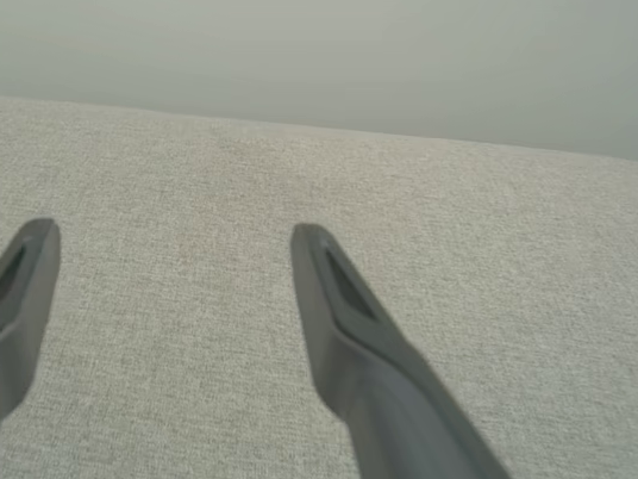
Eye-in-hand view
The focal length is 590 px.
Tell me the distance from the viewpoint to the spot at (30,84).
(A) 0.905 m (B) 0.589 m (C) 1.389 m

(B) 0.589 m

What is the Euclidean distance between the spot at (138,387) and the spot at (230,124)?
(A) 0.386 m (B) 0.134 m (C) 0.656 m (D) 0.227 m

(D) 0.227 m

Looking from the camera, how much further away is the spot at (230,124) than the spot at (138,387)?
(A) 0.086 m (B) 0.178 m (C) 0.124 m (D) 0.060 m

(B) 0.178 m

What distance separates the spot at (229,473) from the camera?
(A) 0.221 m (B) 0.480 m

(A) 0.221 m

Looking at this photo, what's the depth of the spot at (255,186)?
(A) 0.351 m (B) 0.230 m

(A) 0.351 m

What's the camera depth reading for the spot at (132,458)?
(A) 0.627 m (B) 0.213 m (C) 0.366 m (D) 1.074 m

(B) 0.213 m

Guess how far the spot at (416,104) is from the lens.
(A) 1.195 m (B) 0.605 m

(B) 0.605 m

